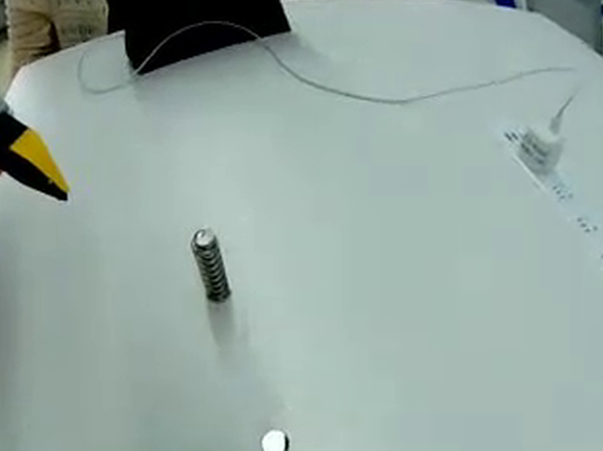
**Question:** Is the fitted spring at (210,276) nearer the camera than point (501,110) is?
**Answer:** yes

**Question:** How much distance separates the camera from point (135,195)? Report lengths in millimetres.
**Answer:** 322 mm from the camera.

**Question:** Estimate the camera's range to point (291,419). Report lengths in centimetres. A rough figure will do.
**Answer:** I'd estimate 21 cm.

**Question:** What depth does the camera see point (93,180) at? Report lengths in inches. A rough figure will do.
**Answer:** Around 13 in.

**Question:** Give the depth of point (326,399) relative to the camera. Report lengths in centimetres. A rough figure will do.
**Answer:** 21 cm, roughly.

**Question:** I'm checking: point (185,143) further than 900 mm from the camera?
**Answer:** no

